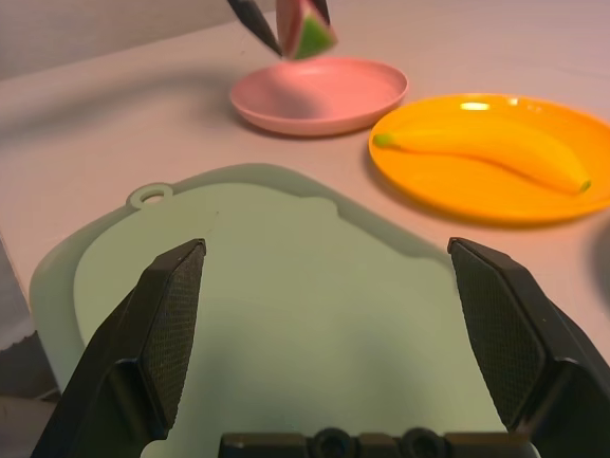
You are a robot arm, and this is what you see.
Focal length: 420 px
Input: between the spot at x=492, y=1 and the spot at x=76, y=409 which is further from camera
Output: The spot at x=492, y=1.
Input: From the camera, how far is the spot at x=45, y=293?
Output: ~22.1 centimeters.
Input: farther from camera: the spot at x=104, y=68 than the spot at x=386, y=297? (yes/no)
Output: Yes.
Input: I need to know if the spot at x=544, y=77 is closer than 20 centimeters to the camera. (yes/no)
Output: No.
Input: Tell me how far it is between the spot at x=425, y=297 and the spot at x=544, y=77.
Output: ~33.4 centimeters.
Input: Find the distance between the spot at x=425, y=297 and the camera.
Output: ~21.3 centimeters.
